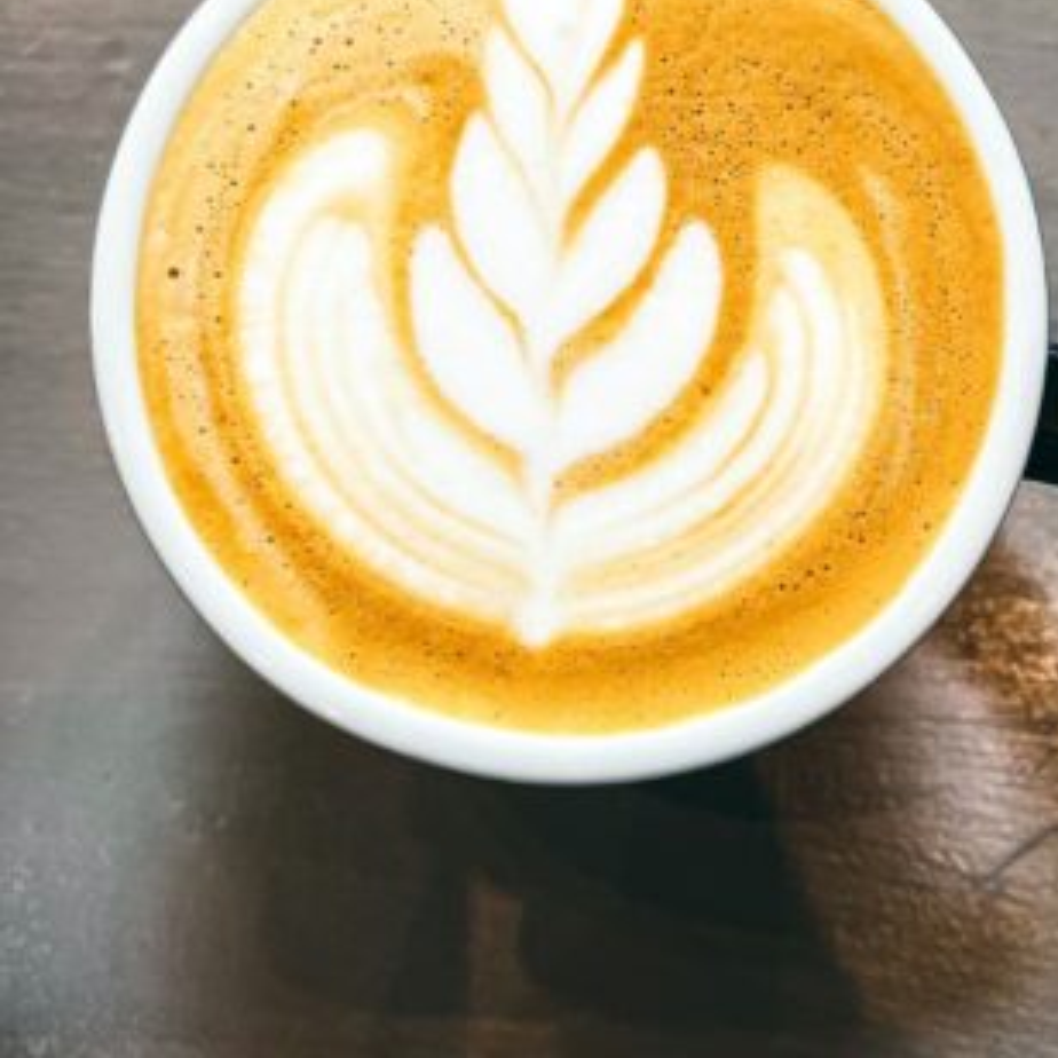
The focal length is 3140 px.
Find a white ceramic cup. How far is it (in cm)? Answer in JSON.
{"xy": [427, 723], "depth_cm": 32.6}
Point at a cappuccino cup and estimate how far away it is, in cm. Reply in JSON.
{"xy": [585, 310], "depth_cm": 33.2}
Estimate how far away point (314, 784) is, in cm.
38.0
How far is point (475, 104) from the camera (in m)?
0.34
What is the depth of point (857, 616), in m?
0.33
